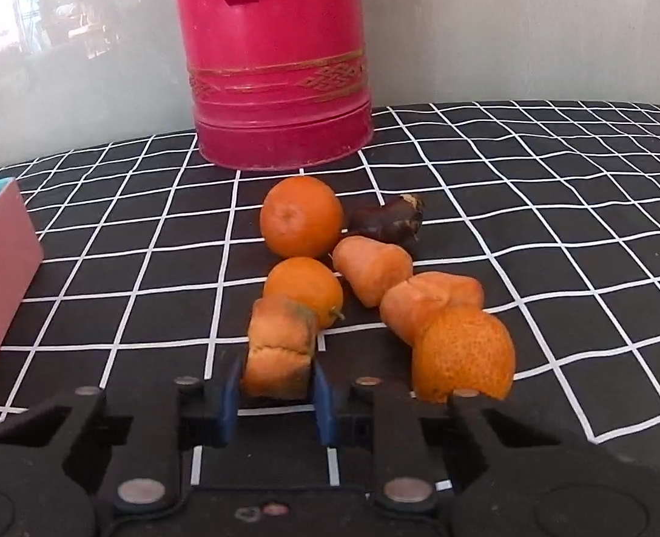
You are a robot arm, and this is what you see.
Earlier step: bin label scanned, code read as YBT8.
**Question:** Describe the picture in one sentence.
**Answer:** A black gripper is at a piece of orange-coloured produce on a black cloth with a white grid, with more fruit and vegetables nearby and a pink-red container behind them.

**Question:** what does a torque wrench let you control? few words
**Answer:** How tightly a fastener is turned

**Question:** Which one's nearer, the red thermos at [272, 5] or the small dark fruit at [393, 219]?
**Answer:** the small dark fruit

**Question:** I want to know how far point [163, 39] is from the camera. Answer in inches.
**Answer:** approx. 14.7 inches

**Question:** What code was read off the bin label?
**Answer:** The bin label code was YBT8.

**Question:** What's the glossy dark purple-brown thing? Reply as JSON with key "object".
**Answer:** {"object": "a small dark fruit or vegetable, possibly an eggplant"}

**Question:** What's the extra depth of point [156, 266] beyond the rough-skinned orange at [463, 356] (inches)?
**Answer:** approx. 3.8 inches

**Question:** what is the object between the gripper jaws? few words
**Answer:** Orange-coloured piece of produce, cracked across

